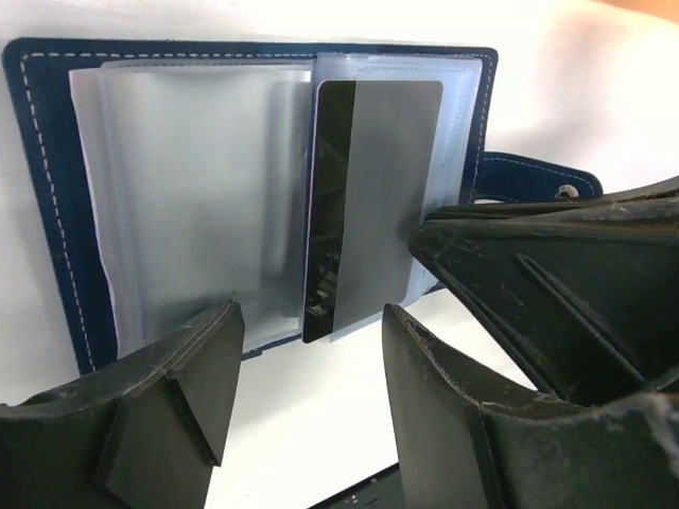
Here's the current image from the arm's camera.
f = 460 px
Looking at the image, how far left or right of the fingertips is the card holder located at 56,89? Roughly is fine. Left: 5 centimeters.
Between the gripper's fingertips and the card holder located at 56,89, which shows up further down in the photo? The gripper's fingertips are further down in the photo.
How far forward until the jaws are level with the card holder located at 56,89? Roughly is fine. 1 centimeter.
